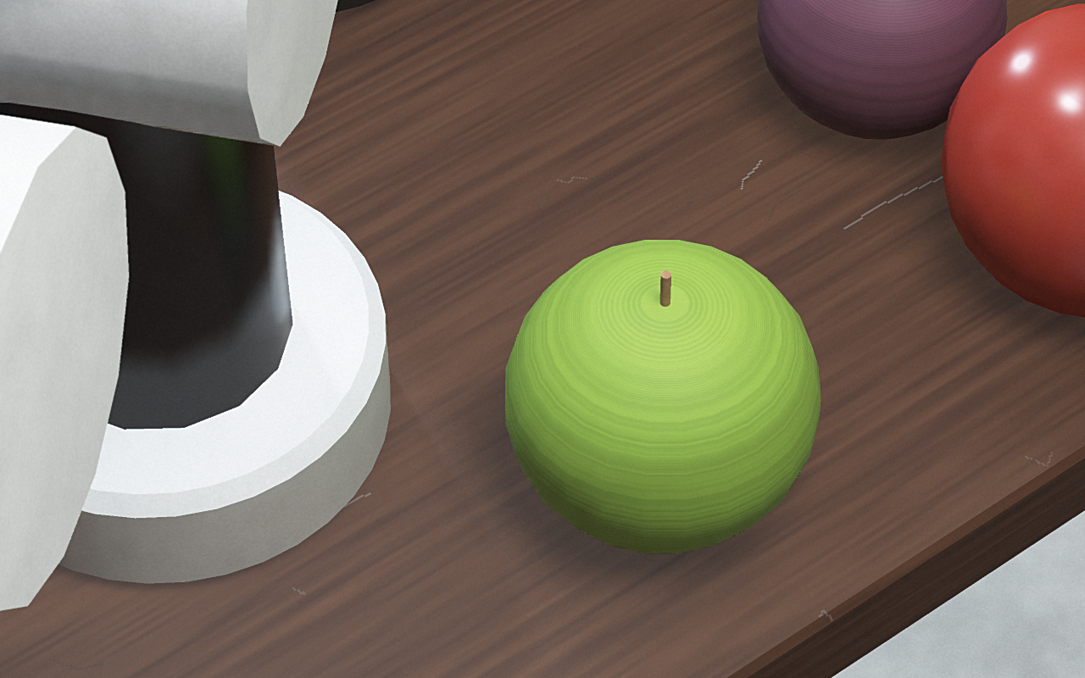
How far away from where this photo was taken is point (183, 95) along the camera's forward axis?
0.66 meters

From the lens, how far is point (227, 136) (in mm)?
681

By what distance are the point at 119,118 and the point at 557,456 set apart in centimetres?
13.8

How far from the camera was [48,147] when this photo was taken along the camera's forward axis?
528 mm

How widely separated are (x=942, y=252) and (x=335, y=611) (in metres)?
0.19

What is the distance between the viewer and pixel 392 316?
2.739 ft

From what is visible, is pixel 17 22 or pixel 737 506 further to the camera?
pixel 737 506

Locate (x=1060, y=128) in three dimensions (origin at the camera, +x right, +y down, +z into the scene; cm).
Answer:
(12.7, -5.1, 78.1)

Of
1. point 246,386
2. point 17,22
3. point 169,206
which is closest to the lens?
point 17,22

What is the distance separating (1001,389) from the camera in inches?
32.19

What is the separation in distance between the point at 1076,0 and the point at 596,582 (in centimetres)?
24.3

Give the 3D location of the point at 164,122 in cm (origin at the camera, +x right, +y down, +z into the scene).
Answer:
(-7.9, -4.5, 66.9)

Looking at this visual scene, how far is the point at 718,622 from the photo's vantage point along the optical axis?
0.77 meters

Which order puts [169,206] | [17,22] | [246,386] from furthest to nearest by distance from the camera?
[246,386] → [169,206] → [17,22]

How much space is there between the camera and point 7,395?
524 millimetres

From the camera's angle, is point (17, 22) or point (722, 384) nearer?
point (17, 22)

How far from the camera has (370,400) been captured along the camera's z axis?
781mm

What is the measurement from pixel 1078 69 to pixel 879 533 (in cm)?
12.4

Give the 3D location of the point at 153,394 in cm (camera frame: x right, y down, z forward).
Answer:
(-9.2, 1.3, 75.7)

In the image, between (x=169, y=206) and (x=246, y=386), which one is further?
(x=246, y=386)

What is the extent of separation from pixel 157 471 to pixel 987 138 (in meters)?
0.22

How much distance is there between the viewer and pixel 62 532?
0.57 m

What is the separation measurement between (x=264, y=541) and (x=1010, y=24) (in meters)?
0.27
